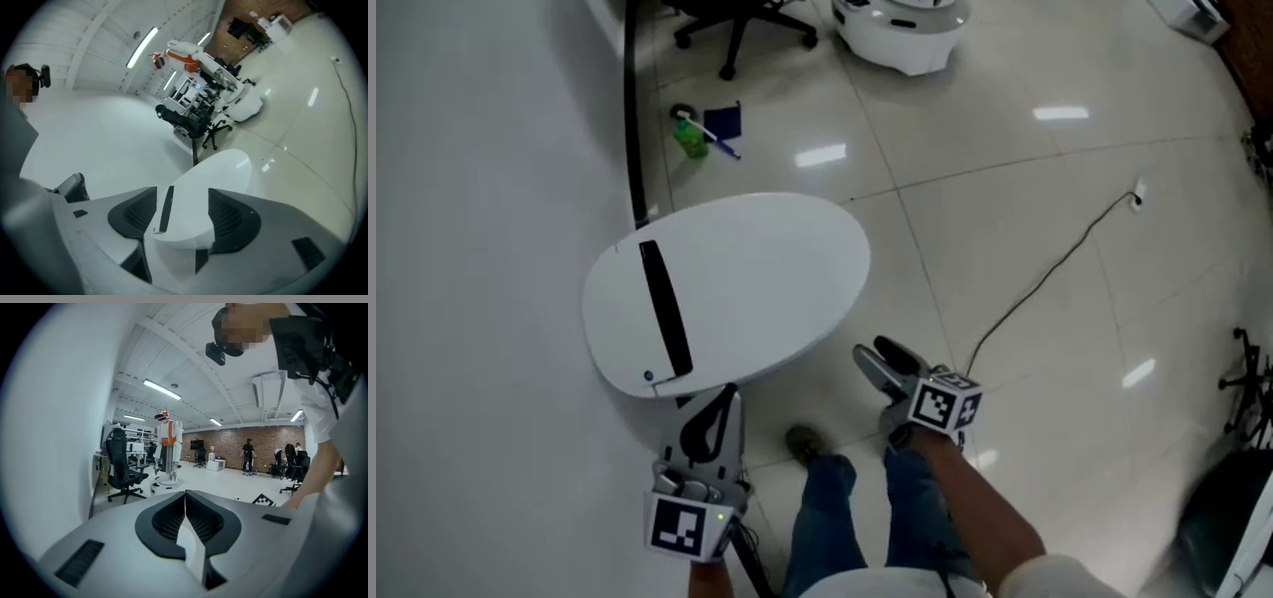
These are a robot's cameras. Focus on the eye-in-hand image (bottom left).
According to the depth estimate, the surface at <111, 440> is 93 centimetres from the camera.
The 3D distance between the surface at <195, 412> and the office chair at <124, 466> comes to 388 centimetres.
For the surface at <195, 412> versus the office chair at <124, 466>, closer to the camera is the office chair at <124, 466>.
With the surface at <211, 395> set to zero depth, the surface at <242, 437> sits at 150 centimetres.
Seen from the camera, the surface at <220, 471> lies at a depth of 389 centimetres.
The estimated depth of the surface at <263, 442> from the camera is 353 centimetres.
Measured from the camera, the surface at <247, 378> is 159 centimetres away.
